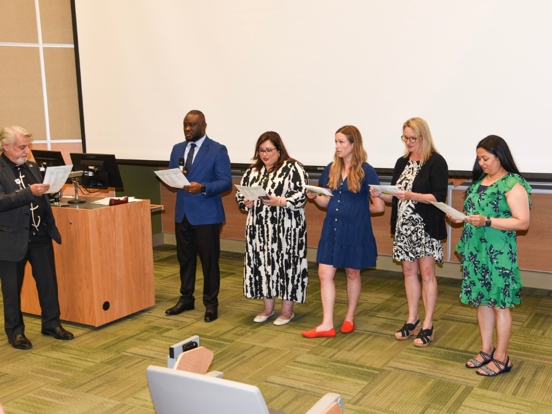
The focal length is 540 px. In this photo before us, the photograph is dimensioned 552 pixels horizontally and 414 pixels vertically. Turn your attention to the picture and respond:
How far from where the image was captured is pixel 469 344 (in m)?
3.78

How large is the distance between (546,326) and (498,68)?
2002 mm

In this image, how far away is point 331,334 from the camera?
156 inches

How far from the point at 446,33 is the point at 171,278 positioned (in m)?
3.61

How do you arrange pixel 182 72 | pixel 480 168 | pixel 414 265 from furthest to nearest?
pixel 182 72, pixel 414 265, pixel 480 168

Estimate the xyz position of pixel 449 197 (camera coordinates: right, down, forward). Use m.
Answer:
(1.77, -0.10, 5.45)

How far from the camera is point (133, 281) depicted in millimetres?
4475

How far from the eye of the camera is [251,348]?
3.80 meters

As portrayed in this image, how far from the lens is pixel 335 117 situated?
462 cm

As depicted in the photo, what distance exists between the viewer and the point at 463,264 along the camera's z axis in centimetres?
324

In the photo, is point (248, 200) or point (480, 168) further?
point (248, 200)

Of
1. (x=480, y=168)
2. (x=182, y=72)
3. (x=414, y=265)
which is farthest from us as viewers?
(x=182, y=72)

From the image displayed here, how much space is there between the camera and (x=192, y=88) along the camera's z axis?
5381mm

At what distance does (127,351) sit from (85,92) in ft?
11.4

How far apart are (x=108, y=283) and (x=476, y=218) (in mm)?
2801

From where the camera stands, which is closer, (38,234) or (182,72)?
(38,234)

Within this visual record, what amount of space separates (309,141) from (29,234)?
240 cm

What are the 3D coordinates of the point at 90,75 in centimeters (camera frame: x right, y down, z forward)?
(-208, -148, 604)

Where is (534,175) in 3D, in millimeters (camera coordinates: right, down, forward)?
(1874, -229, 3857)

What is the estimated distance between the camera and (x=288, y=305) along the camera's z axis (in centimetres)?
426

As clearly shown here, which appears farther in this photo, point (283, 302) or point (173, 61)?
point (173, 61)

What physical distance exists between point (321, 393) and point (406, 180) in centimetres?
148

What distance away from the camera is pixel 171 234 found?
7326 millimetres
